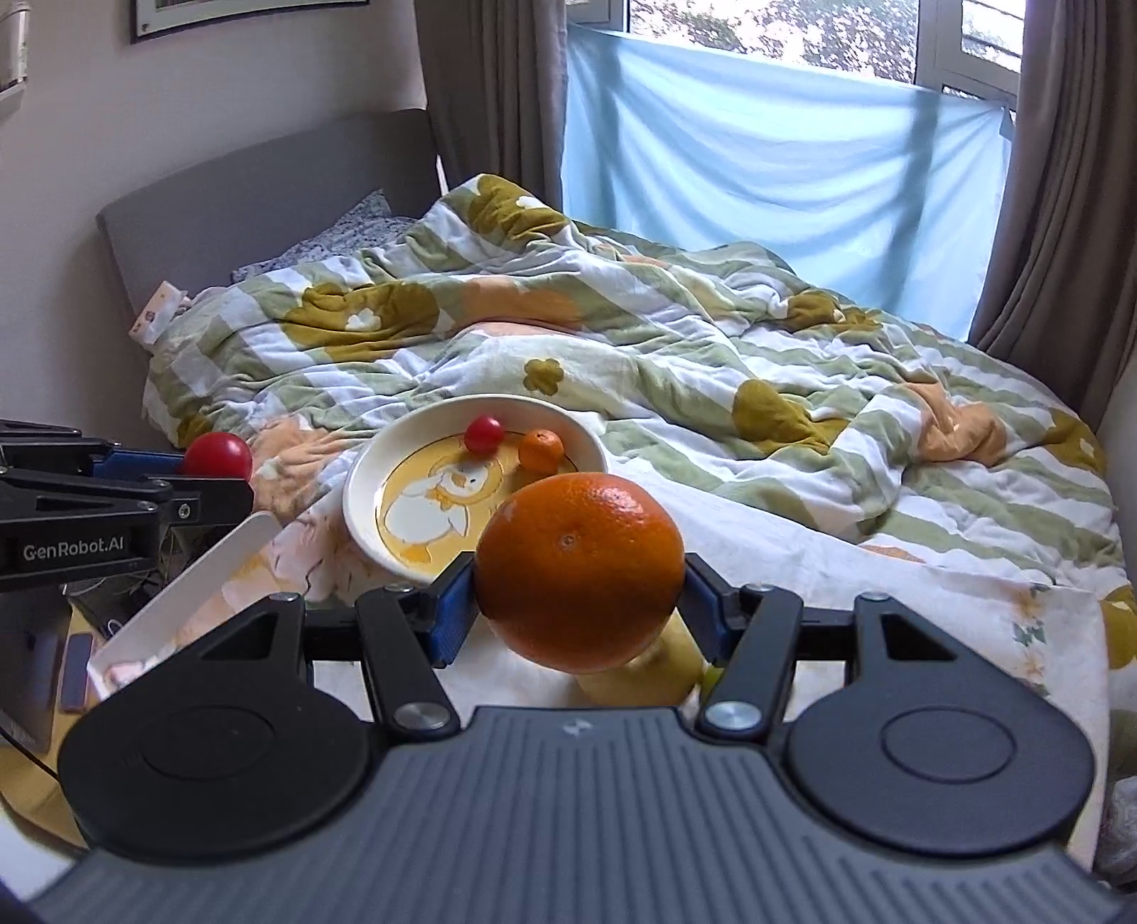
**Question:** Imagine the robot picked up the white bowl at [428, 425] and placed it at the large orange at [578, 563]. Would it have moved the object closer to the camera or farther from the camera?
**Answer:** Closer.

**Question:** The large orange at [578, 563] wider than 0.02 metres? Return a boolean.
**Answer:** True

